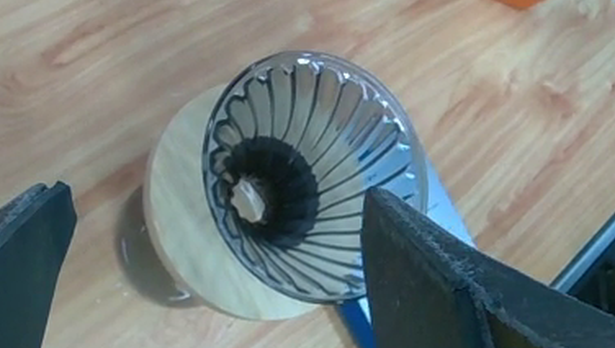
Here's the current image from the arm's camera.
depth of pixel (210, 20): 20.5 inches
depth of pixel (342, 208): 13.7 inches
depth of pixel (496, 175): 24.7 inches
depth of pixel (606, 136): 27.7 inches
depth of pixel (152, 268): 18.2 inches
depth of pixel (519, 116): 25.8 inches
